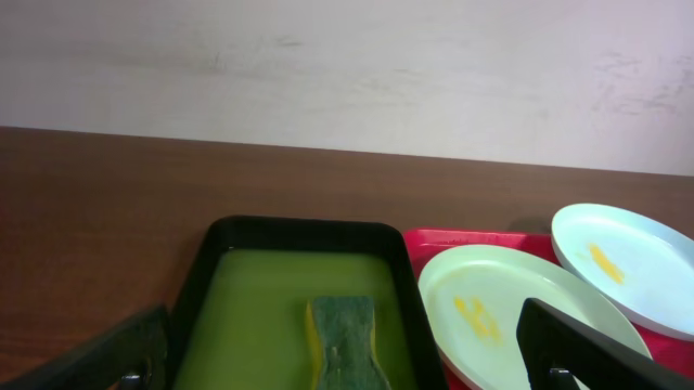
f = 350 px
<question>Teleop check — nudging the hand 50 mm forward, would it still be short of the sponge?</question>
<answer>yep</answer>
<question>Gripper needs to go left or right to reach the white plate located at (x=485, y=275)?</question>
<answer>right</answer>
<question>Does pointing the jaws straight at the sponge require an upward or a downward shift in the gripper camera image?</question>
<answer>down</answer>
<question>From the jaws, how far left or right is the sponge? (in millimetres)</question>
<answer>4 mm left</answer>
<question>Advance the TCP 400 mm along its approach direction: would it remain short of the white plate located at (x=485, y=275)?</question>
<answer>nope</answer>
